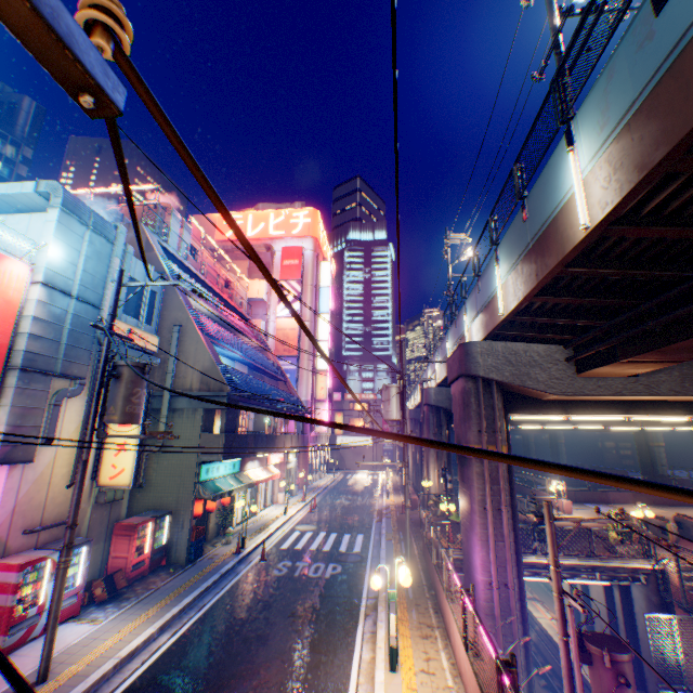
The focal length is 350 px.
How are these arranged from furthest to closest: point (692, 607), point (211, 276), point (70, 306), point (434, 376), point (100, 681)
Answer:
point (211, 276) > point (434, 376) > point (692, 607) > point (70, 306) > point (100, 681)

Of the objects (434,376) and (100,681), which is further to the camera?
(434,376)

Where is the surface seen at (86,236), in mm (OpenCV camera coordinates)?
(-8760, -3697, 11656)

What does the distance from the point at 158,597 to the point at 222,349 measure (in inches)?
483

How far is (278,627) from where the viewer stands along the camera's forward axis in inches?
408

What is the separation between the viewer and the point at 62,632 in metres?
9.55

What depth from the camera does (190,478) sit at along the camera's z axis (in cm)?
1559

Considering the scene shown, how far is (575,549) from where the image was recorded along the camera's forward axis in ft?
55.2

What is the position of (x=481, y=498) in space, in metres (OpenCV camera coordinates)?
(5.22, 5.89, 13.42)

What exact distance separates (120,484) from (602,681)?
14.1 meters

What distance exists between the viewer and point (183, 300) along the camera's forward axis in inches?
709

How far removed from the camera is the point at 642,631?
15.8 metres

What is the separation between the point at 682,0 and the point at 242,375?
64.9 ft

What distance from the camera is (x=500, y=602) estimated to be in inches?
493

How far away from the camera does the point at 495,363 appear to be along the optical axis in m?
14.0

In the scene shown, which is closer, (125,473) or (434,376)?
(125,473)

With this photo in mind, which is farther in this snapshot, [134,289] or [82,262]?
[134,289]

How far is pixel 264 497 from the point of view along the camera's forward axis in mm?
26016

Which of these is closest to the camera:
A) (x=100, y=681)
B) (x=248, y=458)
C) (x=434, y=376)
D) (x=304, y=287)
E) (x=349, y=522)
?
(x=100, y=681)

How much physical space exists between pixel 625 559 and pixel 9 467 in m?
23.6

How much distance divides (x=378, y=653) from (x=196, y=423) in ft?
37.8

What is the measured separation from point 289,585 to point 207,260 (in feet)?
79.4

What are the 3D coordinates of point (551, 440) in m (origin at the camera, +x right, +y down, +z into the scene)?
(42.16, 19.24, 71.19)
